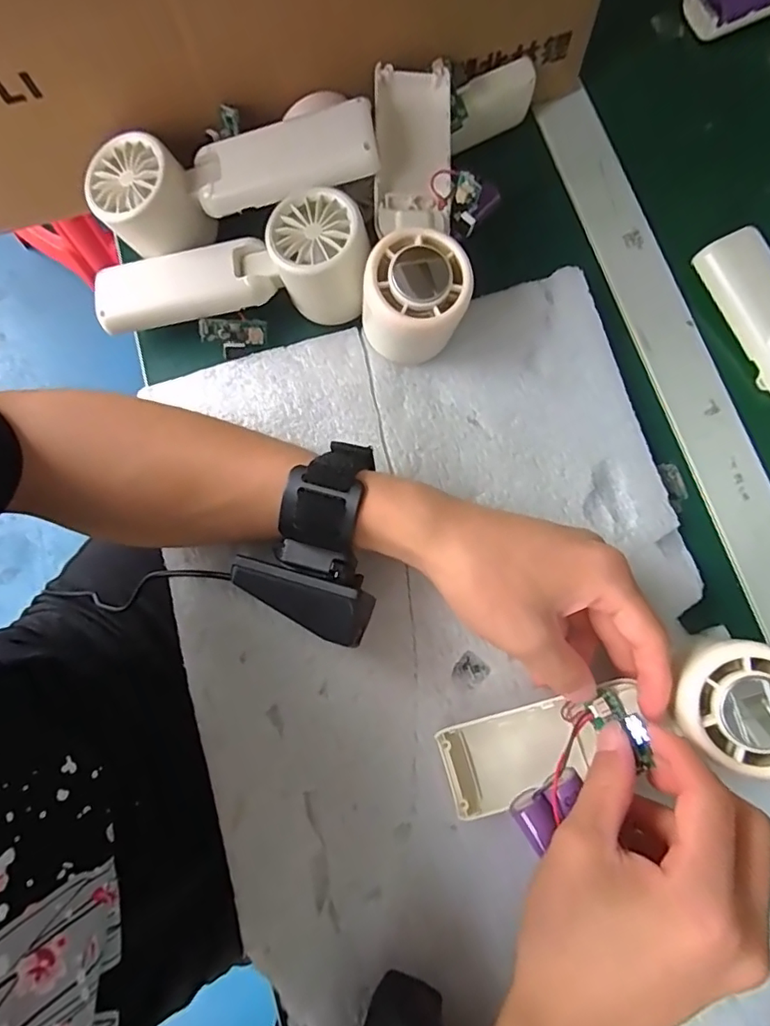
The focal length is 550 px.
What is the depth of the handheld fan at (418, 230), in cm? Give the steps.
Edge pixels: (436, 60), (419, 364)
True size ≈ 17.4 cm
Size in pixels = √((436 - 419)² + (364 - 60)²) = 304 px
Depth = focal length · true size / size in pixels = 550 · 17.4 / 304 = 31.5 cm
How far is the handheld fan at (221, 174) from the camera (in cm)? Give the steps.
Edge pixels: (86, 202), (378, 159)
True size ≈ 17.0 cm
Size in pixels = √((378 - 86)² + (202 - 159)²) = 295 px
Depth = focal length · true size / size in pixels = 550 · 17.0 / 295 = 31.7 cm
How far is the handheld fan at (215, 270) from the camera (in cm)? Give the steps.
Edge pixels: (98, 274), (367, 263)
True size ≈ 15.7 cm
Size in pixels = √((367 - 98)² + (274 - 263)²) = 269 px
Depth = focal length · true size / size in pixels = 550 · 15.7 / 269 = 32.1 cm
